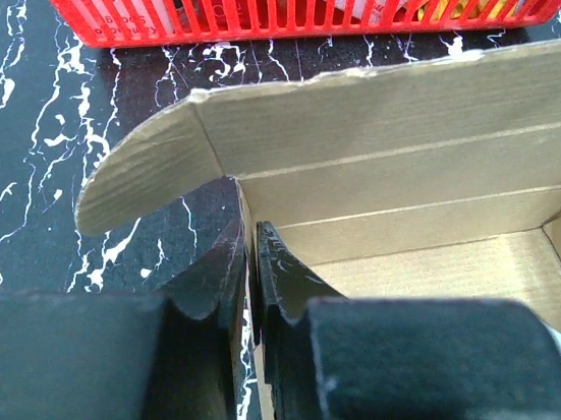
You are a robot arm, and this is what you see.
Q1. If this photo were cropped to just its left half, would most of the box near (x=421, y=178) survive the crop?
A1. no

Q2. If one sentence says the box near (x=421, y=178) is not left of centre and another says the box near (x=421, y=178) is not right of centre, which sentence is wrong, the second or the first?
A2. the second

